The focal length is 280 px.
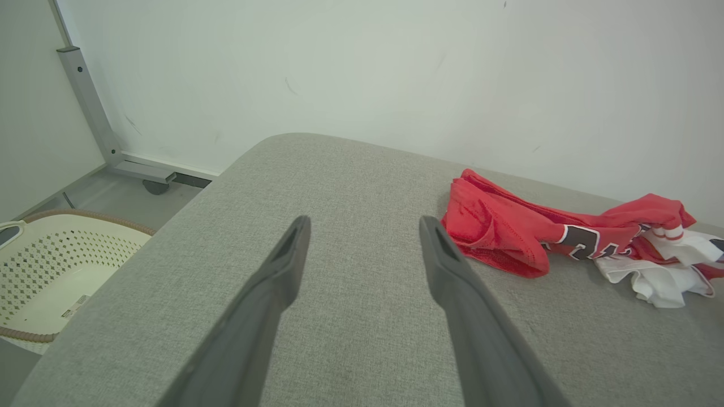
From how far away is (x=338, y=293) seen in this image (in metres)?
0.241

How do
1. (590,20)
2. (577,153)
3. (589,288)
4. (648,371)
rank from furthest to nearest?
(577,153)
(590,20)
(589,288)
(648,371)

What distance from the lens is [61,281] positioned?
533mm

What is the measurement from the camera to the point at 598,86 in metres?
0.517

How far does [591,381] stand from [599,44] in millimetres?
562

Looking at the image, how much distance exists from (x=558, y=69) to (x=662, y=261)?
0.394 meters

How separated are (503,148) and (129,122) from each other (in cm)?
98.1

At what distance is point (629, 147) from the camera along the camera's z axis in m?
0.572

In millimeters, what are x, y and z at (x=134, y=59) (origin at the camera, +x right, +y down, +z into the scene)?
(-546, -330, 642)

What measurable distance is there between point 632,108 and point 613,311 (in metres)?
0.500

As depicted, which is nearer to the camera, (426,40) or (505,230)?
(505,230)

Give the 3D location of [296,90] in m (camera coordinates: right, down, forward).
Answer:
(-0.145, -0.238, 0.623)

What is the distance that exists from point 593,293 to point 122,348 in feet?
1.353

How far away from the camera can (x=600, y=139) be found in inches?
22.58

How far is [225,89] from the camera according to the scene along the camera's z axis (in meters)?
0.649

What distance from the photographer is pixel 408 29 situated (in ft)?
1.700

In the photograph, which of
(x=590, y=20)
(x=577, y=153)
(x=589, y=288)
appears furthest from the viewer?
(x=577, y=153)

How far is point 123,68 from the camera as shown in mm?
659

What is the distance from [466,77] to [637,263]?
42.3cm

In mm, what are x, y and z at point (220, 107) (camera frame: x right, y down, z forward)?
(-345, -220, 676)

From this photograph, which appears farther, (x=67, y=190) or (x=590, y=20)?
(x=67, y=190)

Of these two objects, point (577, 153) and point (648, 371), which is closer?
point (648, 371)

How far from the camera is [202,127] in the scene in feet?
2.362
